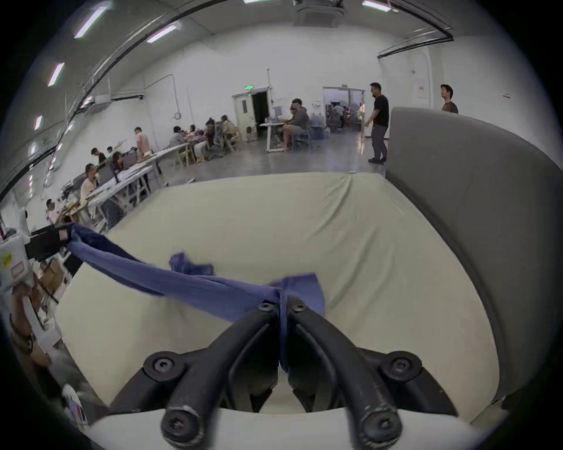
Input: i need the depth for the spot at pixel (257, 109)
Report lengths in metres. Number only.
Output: 5.51
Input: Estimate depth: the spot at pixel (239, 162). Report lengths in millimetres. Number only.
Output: 3635
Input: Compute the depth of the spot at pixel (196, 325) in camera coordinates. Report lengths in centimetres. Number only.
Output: 35
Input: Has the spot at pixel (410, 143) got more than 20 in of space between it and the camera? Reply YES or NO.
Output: YES
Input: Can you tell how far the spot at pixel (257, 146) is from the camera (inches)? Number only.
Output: 196
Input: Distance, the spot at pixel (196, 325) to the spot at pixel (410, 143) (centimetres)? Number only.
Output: 121
